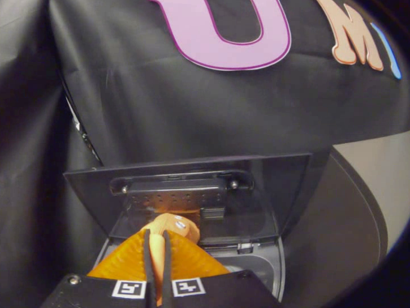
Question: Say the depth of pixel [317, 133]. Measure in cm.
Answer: 41.9

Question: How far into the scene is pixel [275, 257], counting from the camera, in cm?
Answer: 27.7

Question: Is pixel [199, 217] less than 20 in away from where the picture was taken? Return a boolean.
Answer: true

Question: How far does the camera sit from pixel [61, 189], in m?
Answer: 0.298

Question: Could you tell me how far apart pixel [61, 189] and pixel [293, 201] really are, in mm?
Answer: 441

